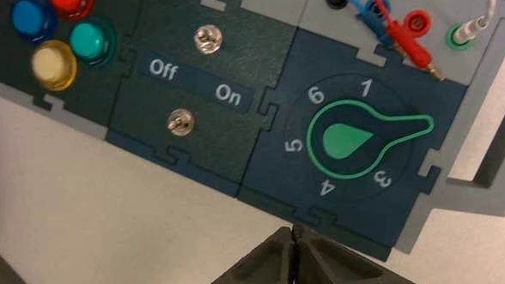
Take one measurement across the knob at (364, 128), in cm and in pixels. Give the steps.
Real size: about 3.7 cm
Opposite edges: (345, 100), (383, 157)
Apparent size = sqrt((383 - 345)^2 + (157 - 100)^2) = 69 px
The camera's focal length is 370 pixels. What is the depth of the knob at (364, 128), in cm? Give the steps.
Depth = focal length * real size / apparent size = 370 * 3.7 / 69 = 19.8 cm
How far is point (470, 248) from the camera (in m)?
0.28
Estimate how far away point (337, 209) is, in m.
0.21
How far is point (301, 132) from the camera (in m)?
0.21
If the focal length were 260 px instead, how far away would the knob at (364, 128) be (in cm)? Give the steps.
Depth = focal length * real size / apparent size = 260 * 3.7 / 69 = 13.9 cm
